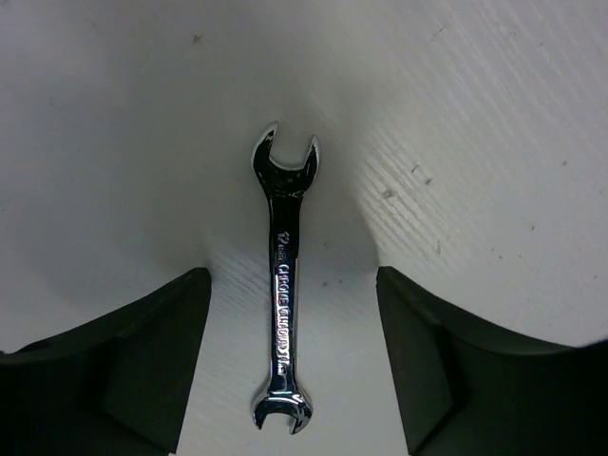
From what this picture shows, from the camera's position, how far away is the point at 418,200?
0.429 ft

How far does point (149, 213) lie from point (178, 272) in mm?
25

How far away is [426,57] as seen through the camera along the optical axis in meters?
0.11

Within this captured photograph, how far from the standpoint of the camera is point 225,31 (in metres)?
0.10

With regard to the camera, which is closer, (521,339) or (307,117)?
(521,339)

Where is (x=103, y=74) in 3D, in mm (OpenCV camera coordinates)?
(-59, -46, 107)

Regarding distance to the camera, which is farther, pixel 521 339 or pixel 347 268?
pixel 347 268

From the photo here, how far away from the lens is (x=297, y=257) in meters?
0.14

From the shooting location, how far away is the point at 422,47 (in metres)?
0.11

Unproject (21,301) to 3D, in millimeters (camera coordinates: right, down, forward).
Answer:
(-104, 25, 134)

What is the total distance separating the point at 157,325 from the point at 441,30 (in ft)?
0.38

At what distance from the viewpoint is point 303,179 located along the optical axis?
12.6cm

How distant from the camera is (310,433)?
0.17 m

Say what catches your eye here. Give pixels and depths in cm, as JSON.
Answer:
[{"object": "thin silver wrench", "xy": [283, 294], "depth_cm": 14.3}]

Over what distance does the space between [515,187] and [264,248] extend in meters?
0.09

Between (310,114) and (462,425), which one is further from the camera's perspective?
(310,114)

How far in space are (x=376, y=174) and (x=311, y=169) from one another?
22 millimetres

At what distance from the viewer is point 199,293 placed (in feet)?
0.44
